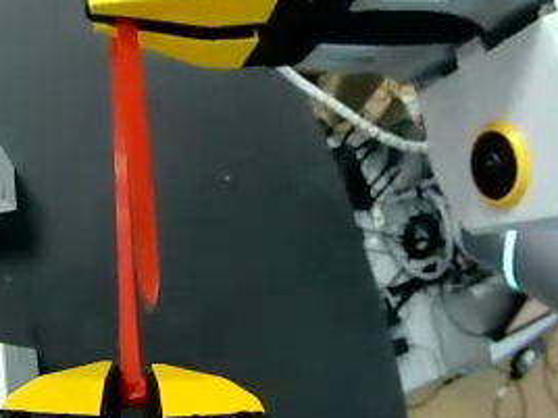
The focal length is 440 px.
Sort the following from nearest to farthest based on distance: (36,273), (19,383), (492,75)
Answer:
(492,75) < (19,383) < (36,273)

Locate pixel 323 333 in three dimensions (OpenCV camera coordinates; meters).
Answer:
(0.056, 0.140, 0.491)

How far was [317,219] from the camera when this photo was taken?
1.764ft

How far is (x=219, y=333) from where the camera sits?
1.508ft

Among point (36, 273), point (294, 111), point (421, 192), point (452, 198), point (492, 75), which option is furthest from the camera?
point (421, 192)

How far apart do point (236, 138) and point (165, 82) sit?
0.123 meters

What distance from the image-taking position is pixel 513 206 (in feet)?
0.439

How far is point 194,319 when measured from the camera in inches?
18.05

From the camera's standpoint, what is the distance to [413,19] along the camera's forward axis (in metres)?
0.120

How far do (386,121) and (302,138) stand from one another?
2.573ft

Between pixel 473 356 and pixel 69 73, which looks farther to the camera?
pixel 473 356

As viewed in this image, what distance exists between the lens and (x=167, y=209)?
0.493 meters

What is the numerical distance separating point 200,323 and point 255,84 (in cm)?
32.2

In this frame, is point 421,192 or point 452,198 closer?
point 452,198

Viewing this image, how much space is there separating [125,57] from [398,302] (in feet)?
4.194

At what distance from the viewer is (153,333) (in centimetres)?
44.0

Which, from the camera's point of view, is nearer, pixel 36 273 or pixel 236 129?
pixel 36 273

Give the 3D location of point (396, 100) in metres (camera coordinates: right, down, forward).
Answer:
(0.362, -0.305, 1.254)

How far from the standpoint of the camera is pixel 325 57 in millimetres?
142

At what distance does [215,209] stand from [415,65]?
0.378 metres

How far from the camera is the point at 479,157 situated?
0.141m

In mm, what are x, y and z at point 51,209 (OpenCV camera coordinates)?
(-257, 2, 454)

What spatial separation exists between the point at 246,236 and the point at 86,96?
273 millimetres
